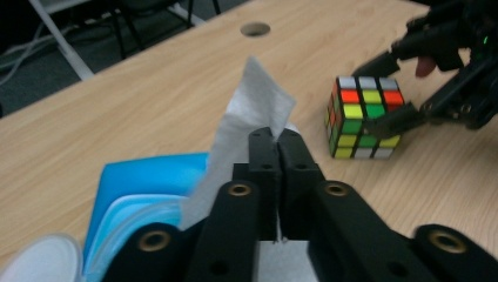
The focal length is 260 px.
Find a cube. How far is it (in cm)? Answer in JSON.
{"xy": [365, 96], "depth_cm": 22.5}
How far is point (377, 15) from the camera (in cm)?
42.8
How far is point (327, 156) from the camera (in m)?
0.26
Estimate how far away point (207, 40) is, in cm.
41.1
